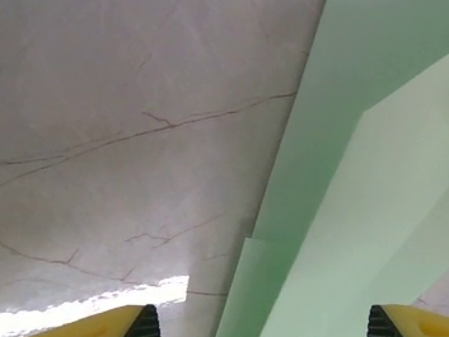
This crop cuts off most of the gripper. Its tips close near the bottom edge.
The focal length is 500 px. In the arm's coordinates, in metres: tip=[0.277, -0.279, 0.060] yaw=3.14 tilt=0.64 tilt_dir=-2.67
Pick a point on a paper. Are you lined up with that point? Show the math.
Paper: at (431, 15)
Where the gripper would land if lowered straight down: (169, 255)
Gap right in the image ≈ 0.087 m
Gap up in the image ≈ 0.062 m
Image right, in the arm's axes = (cos(yaw), sin(yaw)) = (cos(3.14), sin(3.14)) = (-1.000, 0.002)
Image up, in the arm's axes = (-sin(yaw), cos(yaw)) = (-0.002, -1.000)
Move = gap right × image right + gap up × image up = 0.087 × (-1.000, 0.002) + 0.062 × (-0.002, -1.000) = (-0.087, -0.062) m
Target = tip + move = (0.277, -0.279) + (-0.087, -0.062) = (0.190, -0.341) m
Distance to move = √((-0.087)² + (-0.062)²) = 0.107 m
Lined up (within 0.02 m)? 0.107 ≥ 0.02, so no
